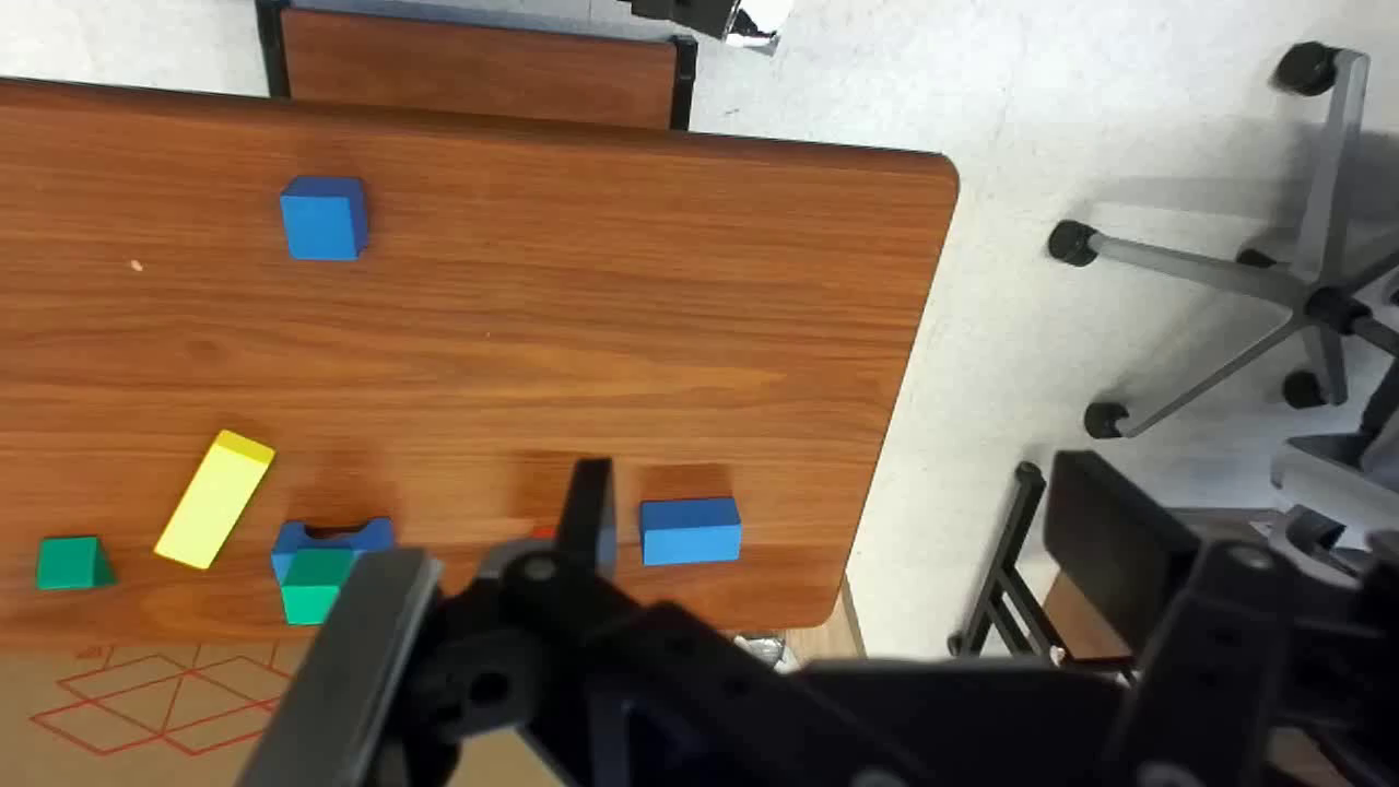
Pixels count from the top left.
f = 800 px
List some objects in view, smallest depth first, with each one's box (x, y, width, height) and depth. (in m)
- blue cube: [281, 176, 86, 85], 0.349 m
- yellow rectangular block: [154, 430, 120, 139], 0.429 m
- green block: [36, 537, 79, 53], 0.454 m
- blue arch block: [271, 517, 124, 68], 0.473 m
- blue rectangular block: [640, 497, 101, 69], 0.477 m
- brown cardboard box: [0, 641, 557, 146], 0.495 m
- office chair: [1047, 42, 352, 396], 1.104 m

